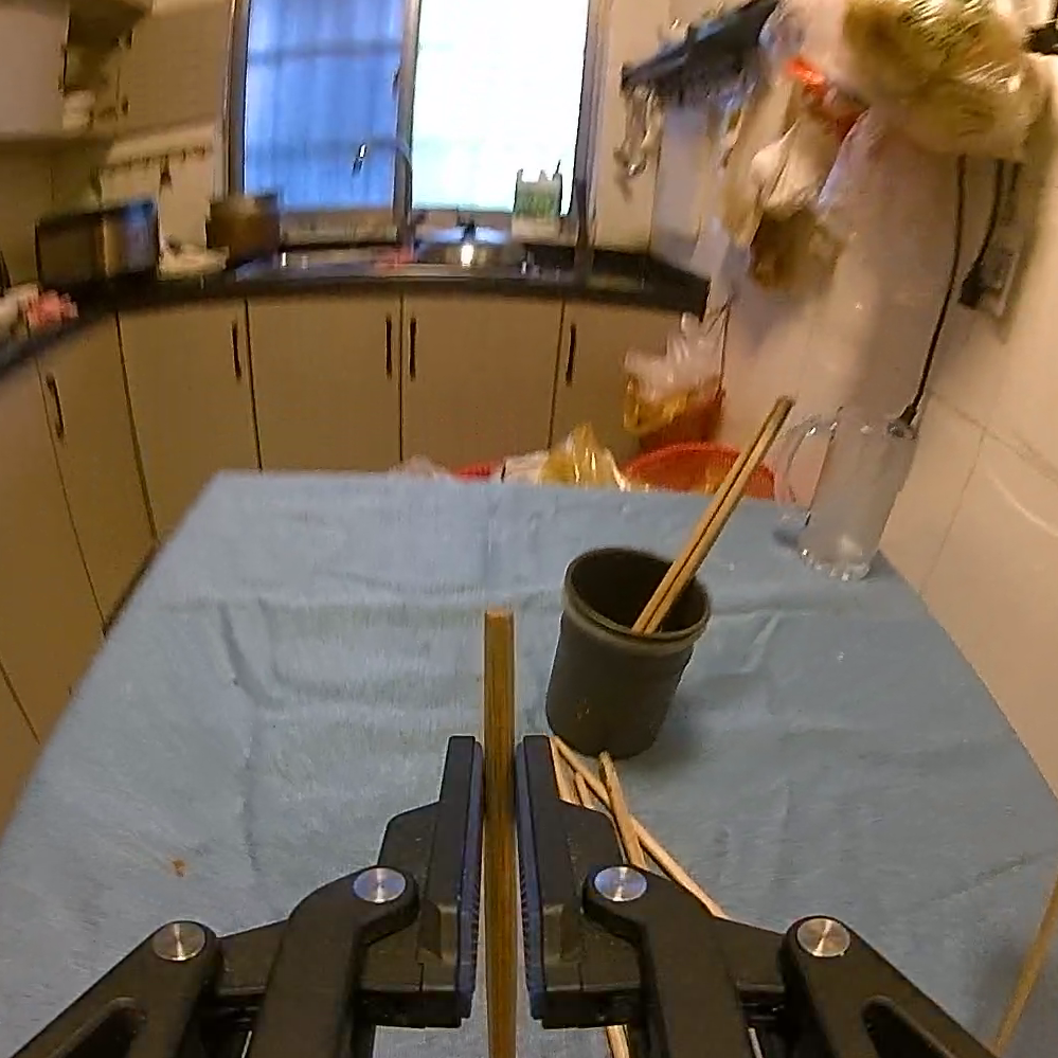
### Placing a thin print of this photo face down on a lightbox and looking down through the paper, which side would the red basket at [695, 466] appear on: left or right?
left

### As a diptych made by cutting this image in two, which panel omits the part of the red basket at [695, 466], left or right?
left

